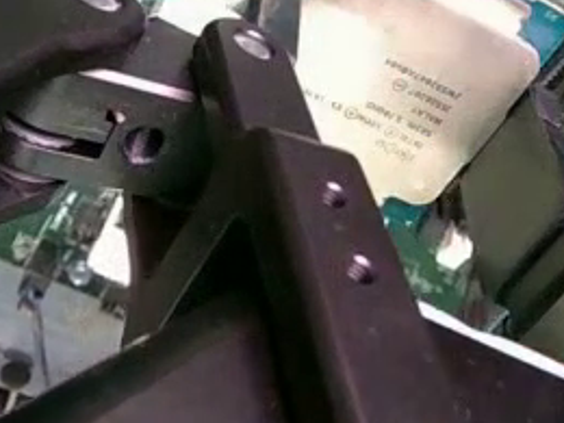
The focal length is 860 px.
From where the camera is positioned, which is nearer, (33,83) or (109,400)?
(109,400)

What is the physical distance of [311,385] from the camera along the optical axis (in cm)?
6.9

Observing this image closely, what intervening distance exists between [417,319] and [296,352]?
12 millimetres

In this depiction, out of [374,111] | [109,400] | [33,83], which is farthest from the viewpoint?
[374,111]

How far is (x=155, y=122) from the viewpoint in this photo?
0.345 ft

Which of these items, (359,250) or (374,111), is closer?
(359,250)

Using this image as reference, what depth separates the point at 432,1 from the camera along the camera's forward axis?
0.450ft

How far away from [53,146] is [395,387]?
0.054 m

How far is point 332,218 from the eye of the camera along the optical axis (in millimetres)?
83

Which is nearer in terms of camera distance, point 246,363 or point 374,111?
point 246,363

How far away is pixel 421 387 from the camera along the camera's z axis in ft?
0.233

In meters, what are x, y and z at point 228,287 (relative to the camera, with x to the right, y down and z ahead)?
(-0.006, 0.008, 0.093)

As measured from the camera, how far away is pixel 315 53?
0.142 m

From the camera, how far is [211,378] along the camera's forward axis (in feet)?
0.232

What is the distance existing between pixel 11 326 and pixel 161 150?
0.208 m

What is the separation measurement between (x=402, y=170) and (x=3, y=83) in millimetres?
86

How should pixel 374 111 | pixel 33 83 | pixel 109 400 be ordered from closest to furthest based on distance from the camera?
pixel 109 400 < pixel 33 83 < pixel 374 111

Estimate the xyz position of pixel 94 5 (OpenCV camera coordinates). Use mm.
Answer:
(-23, -25, 103)

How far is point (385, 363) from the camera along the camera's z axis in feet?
0.232

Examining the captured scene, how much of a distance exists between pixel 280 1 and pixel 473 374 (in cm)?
6.8

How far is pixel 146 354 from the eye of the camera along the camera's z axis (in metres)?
0.071

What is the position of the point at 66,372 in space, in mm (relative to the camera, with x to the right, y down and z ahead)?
(-75, 56, 310)
